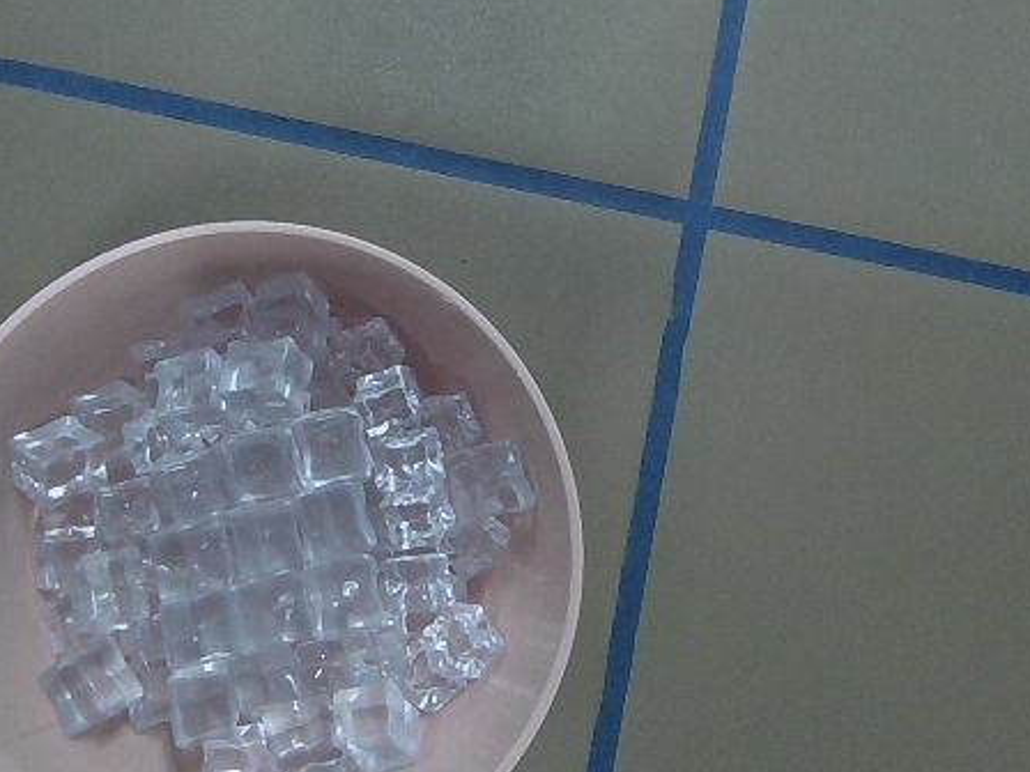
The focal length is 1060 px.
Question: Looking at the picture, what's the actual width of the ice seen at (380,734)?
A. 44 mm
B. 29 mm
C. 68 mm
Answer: B.

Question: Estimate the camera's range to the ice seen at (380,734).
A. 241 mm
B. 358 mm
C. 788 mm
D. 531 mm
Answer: B.

